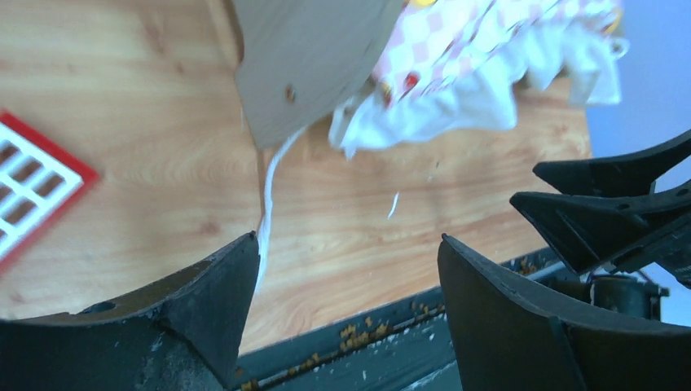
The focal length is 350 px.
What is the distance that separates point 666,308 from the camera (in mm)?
408

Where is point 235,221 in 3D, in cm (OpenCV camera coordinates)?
(-10.5, 2.0, 32.0)

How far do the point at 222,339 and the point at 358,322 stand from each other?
0.30 metres

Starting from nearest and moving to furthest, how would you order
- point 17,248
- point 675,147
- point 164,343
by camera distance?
1. point 164,343
2. point 17,248
3. point 675,147

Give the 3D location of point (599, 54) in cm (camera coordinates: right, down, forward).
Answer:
(29.5, -17.2, 41.4)

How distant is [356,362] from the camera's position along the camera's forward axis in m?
0.37

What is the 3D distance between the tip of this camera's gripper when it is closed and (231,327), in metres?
0.06

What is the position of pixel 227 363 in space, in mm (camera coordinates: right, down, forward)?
(-39, 52, 110)

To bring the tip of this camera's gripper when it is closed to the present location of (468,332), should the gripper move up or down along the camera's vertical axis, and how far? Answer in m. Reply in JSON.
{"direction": "down", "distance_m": 0.025}

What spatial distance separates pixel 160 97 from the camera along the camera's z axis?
0.967 feet

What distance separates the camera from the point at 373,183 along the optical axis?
409 millimetres

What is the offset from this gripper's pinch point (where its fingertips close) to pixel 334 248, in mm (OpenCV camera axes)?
(-17, 35, 224)

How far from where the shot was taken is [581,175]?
31.9 cm

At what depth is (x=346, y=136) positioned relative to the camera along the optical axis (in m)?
0.29

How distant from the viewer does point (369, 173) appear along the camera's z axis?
0.41 metres

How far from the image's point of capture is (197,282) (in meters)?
0.09

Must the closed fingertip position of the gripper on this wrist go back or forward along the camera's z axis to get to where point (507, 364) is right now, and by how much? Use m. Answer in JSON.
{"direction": "back", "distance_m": 0.066}

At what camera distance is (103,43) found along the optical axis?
27.6 centimetres

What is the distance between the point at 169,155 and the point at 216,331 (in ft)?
0.79

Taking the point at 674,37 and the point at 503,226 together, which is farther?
the point at 674,37

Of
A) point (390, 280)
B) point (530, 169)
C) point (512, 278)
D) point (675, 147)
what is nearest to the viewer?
point (512, 278)

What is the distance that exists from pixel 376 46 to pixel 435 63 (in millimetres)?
97

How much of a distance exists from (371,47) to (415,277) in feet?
1.02

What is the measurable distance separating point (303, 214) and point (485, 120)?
0.21 m

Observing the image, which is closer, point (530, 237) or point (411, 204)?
point (411, 204)

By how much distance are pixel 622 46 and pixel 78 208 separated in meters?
0.65

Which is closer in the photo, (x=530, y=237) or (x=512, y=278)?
(x=512, y=278)
